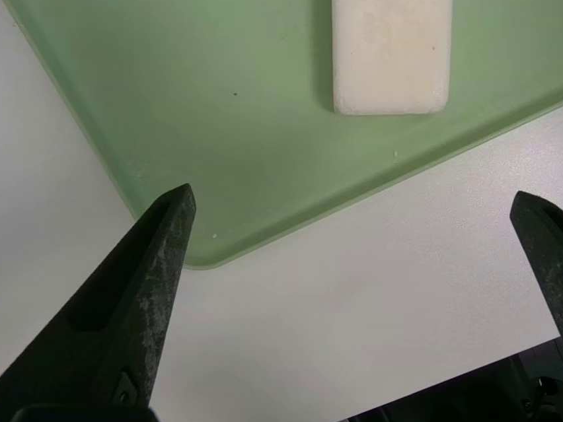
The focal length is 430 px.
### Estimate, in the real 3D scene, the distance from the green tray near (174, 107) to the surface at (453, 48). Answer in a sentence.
The Euclidean distance from the green tray near (174, 107) to the surface at (453, 48) measures 16.2 centimeters.

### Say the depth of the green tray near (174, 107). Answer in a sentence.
The green tray near (174, 107) appears at a camera distance of 25.6 centimeters.

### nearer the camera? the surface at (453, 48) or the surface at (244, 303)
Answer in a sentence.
Weighing the surface at (453, 48) against the surface at (244, 303) for camera distance, the nearer is the surface at (453, 48).

